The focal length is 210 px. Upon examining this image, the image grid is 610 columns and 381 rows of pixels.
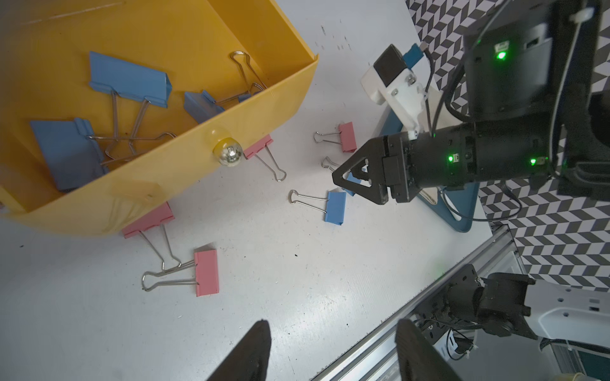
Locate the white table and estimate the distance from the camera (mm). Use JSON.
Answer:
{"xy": [297, 297], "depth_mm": 323}

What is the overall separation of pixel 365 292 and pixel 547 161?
0.291 metres

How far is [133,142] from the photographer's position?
192mm

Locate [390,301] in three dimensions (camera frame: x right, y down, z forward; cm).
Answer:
(12.2, 16.5, 39.2)

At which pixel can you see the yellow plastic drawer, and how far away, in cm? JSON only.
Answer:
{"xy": [271, 105], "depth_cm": 18.8}

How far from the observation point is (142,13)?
217 millimetres

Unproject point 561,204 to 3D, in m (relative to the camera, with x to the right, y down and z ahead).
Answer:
(0.560, -0.003, 0.502)

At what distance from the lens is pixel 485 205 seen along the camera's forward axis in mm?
624

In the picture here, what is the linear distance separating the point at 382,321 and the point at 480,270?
0.968ft

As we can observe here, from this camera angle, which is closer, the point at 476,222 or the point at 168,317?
the point at 168,317

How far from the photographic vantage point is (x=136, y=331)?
0.794ft

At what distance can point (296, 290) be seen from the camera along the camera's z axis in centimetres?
32.5

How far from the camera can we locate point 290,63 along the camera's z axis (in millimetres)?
221

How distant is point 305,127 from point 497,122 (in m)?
0.283

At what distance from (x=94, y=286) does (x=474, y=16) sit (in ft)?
2.775

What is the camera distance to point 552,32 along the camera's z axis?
134 mm

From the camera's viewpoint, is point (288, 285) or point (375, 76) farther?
point (288, 285)

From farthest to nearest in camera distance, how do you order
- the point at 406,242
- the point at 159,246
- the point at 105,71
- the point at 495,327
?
the point at 406,242 > the point at 495,327 > the point at 159,246 > the point at 105,71

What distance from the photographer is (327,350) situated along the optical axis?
32.7cm
